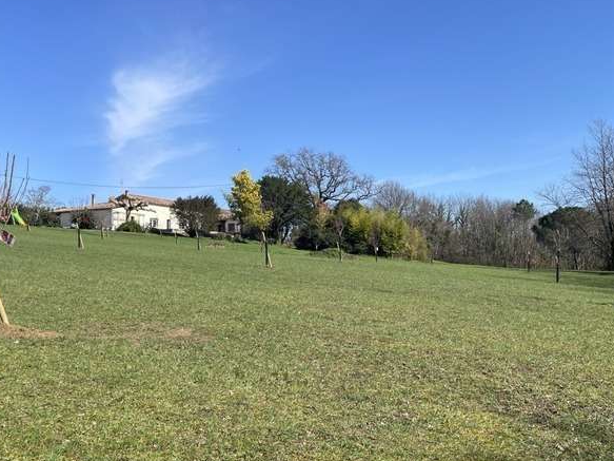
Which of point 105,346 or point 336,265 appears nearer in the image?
point 105,346

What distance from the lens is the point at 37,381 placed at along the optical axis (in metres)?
5.02

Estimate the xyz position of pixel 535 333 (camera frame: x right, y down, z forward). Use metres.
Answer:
(4.00, 1.81, 9.05)

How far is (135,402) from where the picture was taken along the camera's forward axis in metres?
4.56

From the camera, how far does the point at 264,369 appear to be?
19.4 ft

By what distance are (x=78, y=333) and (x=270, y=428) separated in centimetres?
428

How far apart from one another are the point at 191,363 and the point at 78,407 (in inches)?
70.8

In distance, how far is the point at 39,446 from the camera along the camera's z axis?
138 inches

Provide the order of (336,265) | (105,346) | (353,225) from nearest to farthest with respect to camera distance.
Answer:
(105,346), (336,265), (353,225)

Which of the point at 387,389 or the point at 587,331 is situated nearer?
the point at 387,389

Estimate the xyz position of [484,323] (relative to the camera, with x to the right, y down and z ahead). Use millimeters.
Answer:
(3420, 1783, 10016)

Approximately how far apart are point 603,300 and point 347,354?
12934 mm

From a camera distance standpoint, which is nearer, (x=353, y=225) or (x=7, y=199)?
(x=7, y=199)

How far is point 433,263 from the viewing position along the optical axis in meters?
44.4

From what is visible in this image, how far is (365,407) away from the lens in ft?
15.4

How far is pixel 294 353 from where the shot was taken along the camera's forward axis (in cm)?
678

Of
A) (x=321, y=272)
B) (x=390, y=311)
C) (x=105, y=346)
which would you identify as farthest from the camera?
(x=321, y=272)

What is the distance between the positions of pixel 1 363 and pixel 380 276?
55.2 feet

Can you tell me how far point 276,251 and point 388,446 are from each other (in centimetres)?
3516

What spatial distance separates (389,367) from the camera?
20.5 ft

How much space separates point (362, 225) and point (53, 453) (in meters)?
50.2

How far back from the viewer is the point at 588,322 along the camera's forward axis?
10899mm

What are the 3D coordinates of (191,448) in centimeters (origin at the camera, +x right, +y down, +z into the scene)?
(-77, 146, 359)
